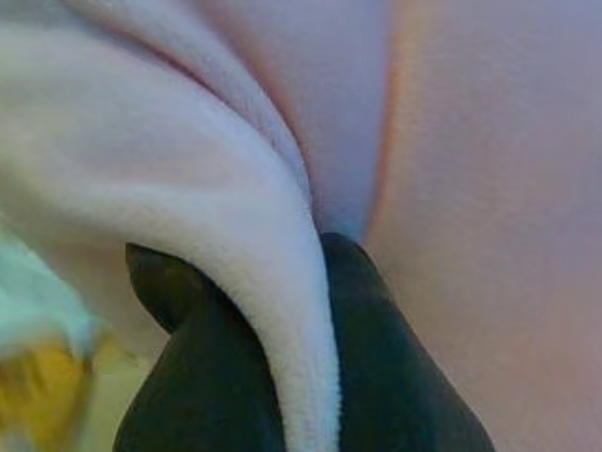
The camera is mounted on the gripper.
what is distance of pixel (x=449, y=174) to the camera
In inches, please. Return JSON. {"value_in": 3.9}
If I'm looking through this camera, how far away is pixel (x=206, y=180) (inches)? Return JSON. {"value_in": 3.1}
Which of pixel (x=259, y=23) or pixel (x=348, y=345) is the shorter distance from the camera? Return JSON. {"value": "pixel (x=348, y=345)"}
